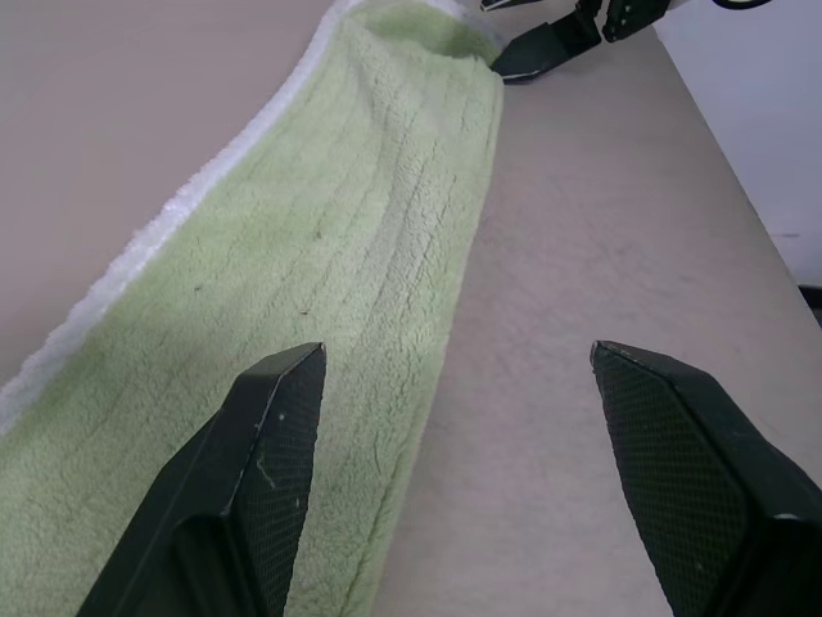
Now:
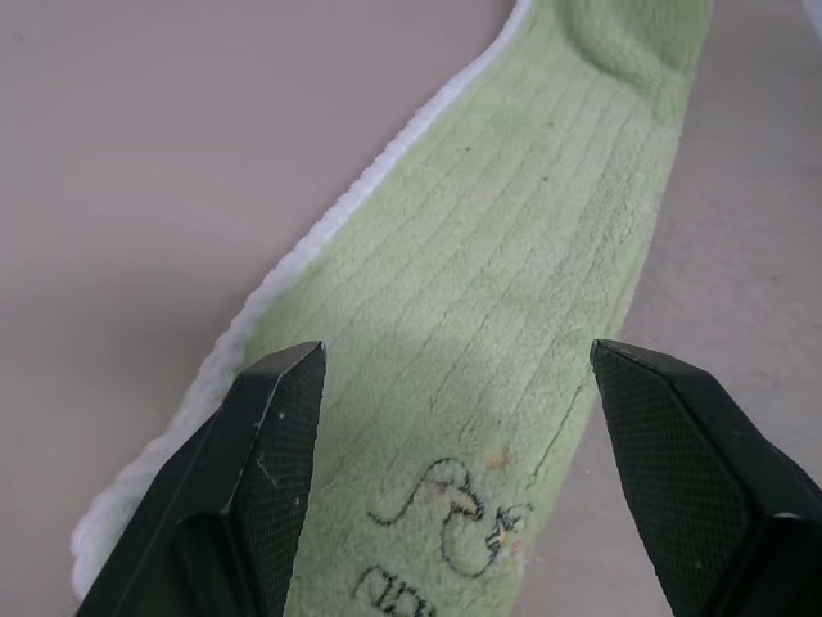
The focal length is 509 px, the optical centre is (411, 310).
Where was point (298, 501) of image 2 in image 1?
on the gripper
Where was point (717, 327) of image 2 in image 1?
[570, 309]
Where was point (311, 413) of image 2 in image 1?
on the gripper
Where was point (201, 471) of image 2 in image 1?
on the gripper
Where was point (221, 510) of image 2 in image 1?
on the gripper
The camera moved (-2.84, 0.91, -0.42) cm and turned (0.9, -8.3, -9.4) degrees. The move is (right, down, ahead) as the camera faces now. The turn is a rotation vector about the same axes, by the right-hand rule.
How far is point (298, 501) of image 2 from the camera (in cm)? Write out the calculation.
Match in image 1: it moves with the camera, so can't triangulate
Depth: about 8.0 cm
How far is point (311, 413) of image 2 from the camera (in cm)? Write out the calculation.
Match in image 1: it moves with the camera, so can't triangulate
Depth: about 9.3 cm
